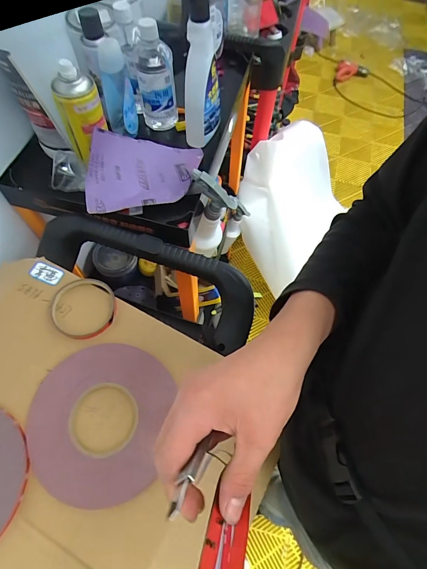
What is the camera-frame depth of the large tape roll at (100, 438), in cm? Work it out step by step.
Edge pixels: (100, 344), (100, 509)
Real span across the line of sight ≈ 20.1 cm
Apparent span = 509 - 344 = 165 px
Focal length ≈ 330 px
Distance = focal length * real span / apparent span = 330 * 20.1 / 165 = 40.2 cm
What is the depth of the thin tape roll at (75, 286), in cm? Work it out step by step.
Edge pixels: (50, 307), (116, 307)
Real span across the line of sight ≈ 9.4 cm
Apparent span = 116 - 50 = 66 px
Distance = focal length * real span / apparent span = 330 * 9.4 / 66 = 47.0 cm
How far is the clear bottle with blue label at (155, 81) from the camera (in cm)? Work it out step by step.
Edge pixels: (149, 17), (159, 131)
Real span across the line of sight ≈ 20.2 cm
Apparent span = sqrt((159 - 149)^2 + (131 - 17)^2) = 114 px
Distance = focal length * real span / apparent span = 330 * 20.2 / 114 = 58.5 cm
